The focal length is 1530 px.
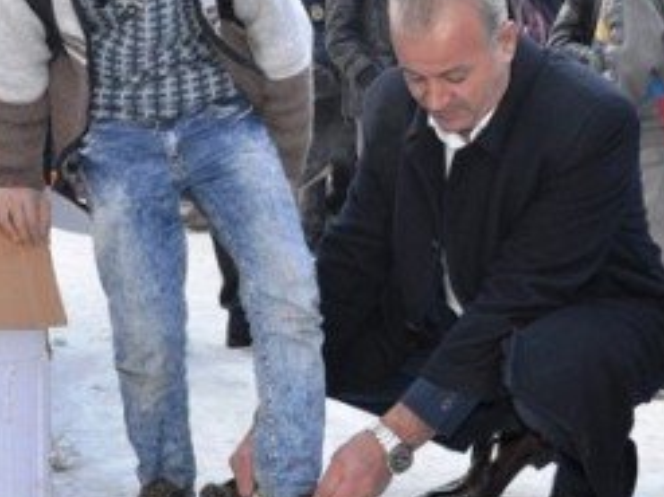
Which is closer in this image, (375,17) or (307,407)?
(307,407)

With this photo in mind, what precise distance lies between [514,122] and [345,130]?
2.94 m

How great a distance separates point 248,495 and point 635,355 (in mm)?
680

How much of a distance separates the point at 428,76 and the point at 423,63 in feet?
0.09

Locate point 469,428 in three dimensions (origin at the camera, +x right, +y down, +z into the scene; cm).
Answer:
(24, 32, 272)

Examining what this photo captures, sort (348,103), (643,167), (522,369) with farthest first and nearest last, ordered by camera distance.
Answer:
(348,103), (643,167), (522,369)

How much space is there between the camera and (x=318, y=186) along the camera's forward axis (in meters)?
5.64

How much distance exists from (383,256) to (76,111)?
2.01ft

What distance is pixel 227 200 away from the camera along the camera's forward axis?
2561 mm

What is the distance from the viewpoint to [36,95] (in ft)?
8.34

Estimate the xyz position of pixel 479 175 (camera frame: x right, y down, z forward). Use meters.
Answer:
(0.25, -0.12, 2.56)

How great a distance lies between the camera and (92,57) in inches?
99.5

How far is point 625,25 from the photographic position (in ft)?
12.3

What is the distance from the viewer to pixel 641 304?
261 centimetres

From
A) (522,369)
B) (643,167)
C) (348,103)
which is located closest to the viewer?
(522,369)

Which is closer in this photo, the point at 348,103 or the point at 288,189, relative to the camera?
the point at 288,189

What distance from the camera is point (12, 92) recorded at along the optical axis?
8.29 feet

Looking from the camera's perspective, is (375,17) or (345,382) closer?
(345,382)

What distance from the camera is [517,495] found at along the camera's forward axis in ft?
9.80

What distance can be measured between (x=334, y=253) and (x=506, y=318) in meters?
0.45

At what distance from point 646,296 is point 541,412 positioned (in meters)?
0.33

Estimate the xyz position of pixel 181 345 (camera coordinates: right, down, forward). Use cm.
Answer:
(-26, 17, 265)

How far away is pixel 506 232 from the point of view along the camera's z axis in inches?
102
